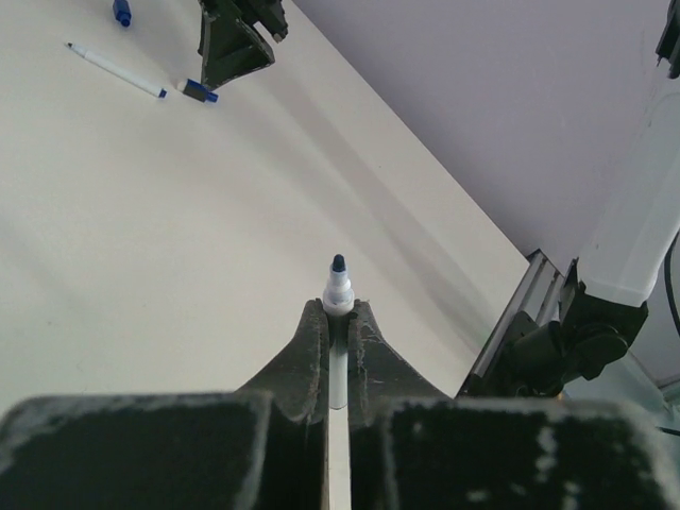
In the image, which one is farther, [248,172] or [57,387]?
[248,172]

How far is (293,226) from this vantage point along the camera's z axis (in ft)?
1.43

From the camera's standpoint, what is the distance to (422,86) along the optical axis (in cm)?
76.2

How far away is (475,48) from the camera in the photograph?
2.302 feet

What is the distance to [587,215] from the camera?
70.5 cm

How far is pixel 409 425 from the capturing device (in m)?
0.03

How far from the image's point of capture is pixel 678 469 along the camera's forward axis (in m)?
0.60

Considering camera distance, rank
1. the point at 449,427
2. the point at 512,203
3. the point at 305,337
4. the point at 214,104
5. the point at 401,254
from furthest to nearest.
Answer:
the point at 512,203, the point at 401,254, the point at 214,104, the point at 305,337, the point at 449,427

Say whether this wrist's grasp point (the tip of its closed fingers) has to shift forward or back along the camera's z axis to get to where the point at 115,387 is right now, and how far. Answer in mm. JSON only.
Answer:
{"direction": "forward", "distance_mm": 113}

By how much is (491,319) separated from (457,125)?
0.36 meters

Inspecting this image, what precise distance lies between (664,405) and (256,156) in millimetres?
722

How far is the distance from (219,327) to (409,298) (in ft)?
0.72

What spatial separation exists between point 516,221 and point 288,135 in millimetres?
436

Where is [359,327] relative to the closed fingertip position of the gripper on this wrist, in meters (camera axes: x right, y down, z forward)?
(0.004, 0.000, -0.032)

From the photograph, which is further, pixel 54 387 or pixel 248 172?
pixel 248 172

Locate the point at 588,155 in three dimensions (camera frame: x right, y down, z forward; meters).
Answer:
(0.372, -0.149, 0.674)

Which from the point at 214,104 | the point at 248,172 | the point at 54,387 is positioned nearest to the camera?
the point at 54,387

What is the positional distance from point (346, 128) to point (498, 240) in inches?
11.34

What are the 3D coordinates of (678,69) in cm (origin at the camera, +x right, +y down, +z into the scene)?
(23.2, -12.7, 30.7)

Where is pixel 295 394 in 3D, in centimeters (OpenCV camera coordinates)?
(-0.7, 2.4, 7.7)

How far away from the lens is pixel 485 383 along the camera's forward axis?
0.46m

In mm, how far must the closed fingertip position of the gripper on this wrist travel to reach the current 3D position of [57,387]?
188

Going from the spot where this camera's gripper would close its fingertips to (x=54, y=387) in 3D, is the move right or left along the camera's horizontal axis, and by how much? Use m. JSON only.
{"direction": "left", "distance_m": 0.154}

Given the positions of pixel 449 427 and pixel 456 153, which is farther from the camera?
pixel 456 153

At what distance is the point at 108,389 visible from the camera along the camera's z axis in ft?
0.85

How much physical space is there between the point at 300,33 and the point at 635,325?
2.008 ft

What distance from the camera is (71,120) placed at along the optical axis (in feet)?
1.17
